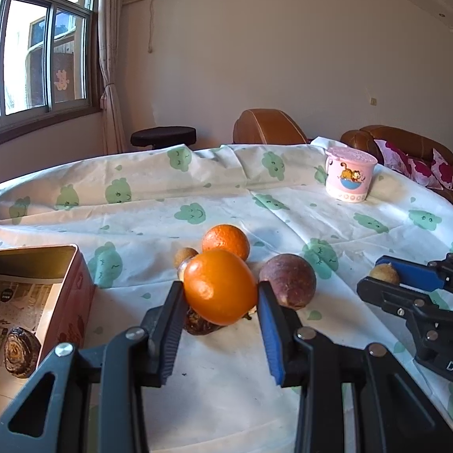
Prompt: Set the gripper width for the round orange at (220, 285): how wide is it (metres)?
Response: 0.033 m.

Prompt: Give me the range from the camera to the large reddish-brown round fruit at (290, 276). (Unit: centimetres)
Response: 17.5 cm.

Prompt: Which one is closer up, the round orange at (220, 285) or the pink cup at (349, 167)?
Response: The round orange.

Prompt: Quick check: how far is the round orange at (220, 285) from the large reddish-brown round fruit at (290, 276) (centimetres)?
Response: 8.9 cm.

